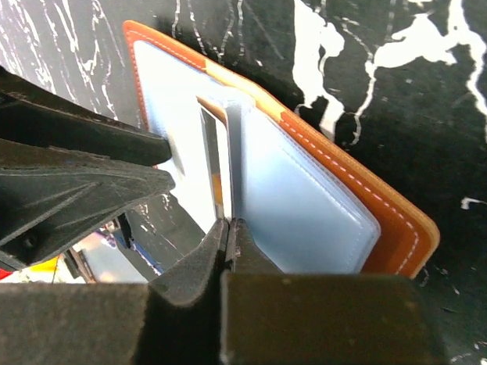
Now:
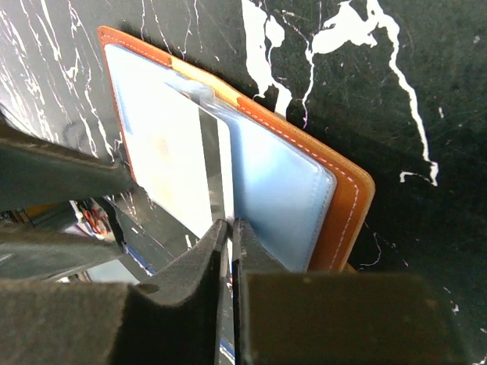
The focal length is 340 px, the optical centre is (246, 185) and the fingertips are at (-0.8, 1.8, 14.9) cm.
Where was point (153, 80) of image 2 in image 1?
[186, 82]
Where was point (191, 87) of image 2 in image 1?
[226, 97]
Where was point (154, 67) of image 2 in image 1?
[186, 69]
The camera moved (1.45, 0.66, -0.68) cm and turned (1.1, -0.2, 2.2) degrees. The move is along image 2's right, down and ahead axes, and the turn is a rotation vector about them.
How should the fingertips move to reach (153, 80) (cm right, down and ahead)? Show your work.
In image 1: (186, 82)
Lens distortion: small
Without the rotation = (186, 82) rotated by (-1.1, 0.2, -2.2) degrees = (184, 91)
Parallax in x = 184 - 153 = 31 px
Pixels from centre = 184 - 246 = -62 px
Depth = (focal length · move right - pixels from centre · move ahead) / parallax = (340 · 1.45 - (-62) · (-0.68)) / 31 = (493 - 42.16) / 31 = 450.84 / 31 = 14.5 cm
Right of the camera = (x - centre x) · depth / focal length = (153 - 246) · 14.5 / 340 = -4.0 cm
Down from the camera = (y - centre y) · depth / focal length = (80 - 185) · 14.5 / 340 = -4.5 cm
From the fingertips = (right, down, depth) - fingertips = (-4.0, -4.5, 14.5) - (-0.8, 1.8, 14.9) = (-3.2, -6.3, -0.4) cm
Between the fingers? no
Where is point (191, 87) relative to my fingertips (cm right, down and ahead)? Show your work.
In image 1: (226, 97)
Lens distortion: small
Without the rotation = (226, 97) rotated by (-1.1, 0.2, -2.2) degrees = (224, 105)
Parallax in x = 224 - 191 = 33 px
Pixels from centre = 224 - 246 = -22 px
Depth = (focal length · move right - pixels from centre · move ahead) / parallax = (340 · 1.45 - (-22) · (-0.68)) / 33 = (493 - 14.96) / 33 = 478.04 / 33 = 14.5 cm
Right of the camera = (x - centre x) · depth / focal length = (191 - 246) · 14.5 / 340 = -2.3 cm
Down from the camera = (y - centre y) · depth / focal length = (87 - 185) · 14.5 / 340 = -4.2 cm
From the fingertips = (right, down, depth) - fingertips = (-2.3, -4.2, 14.5) - (-0.8, 1.8, 14.9) = (-1.5, -6.0, -0.4) cm
Between the fingers? no
